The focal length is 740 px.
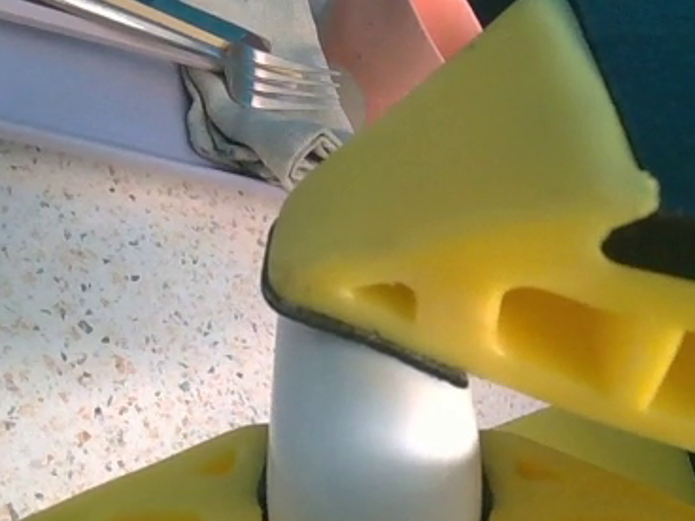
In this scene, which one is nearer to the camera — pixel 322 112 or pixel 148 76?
pixel 148 76

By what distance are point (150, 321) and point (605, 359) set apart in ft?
0.659

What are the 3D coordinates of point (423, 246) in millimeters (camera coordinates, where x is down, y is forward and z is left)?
(-1, 59, -6)

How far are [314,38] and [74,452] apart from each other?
236 mm

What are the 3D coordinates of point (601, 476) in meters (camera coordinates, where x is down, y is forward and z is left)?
(0.022, 0.076, -0.026)

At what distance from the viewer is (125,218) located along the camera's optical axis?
0.829ft

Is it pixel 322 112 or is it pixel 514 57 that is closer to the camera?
pixel 514 57

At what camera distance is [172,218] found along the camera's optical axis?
27.2 centimetres

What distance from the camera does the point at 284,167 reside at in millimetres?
281

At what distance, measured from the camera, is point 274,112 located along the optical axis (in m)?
0.307

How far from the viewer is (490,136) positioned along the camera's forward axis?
6.2 cm

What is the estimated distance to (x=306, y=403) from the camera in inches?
2.68

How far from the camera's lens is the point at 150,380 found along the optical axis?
0.235 m

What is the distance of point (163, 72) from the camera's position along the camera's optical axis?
0.961 feet

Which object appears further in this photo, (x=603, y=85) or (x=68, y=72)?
(x=68, y=72)

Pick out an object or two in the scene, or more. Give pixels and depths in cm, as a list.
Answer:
- metal fork (272, 68): 32.1 cm
- white rounded charging case (371, 450): 6.5 cm

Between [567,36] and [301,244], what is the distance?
0.031 m

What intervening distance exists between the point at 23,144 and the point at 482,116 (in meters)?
0.201
